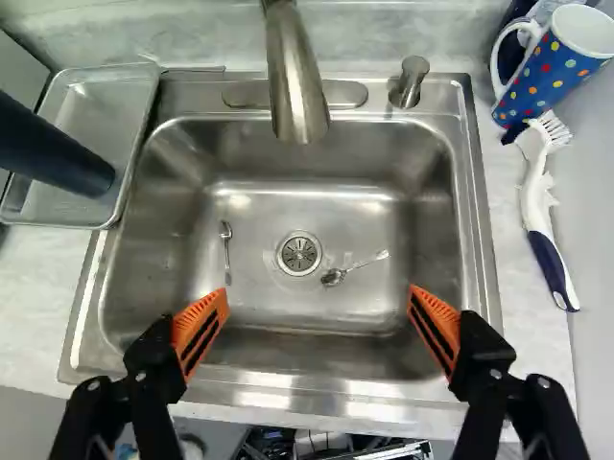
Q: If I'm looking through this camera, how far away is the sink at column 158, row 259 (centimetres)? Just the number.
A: 43.9
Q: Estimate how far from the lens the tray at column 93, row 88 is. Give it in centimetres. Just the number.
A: 44.2
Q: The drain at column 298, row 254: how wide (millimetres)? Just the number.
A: 112
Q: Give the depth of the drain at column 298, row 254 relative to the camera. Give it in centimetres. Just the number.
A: 57.6
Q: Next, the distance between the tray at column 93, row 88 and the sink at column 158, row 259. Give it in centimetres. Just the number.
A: 36.8
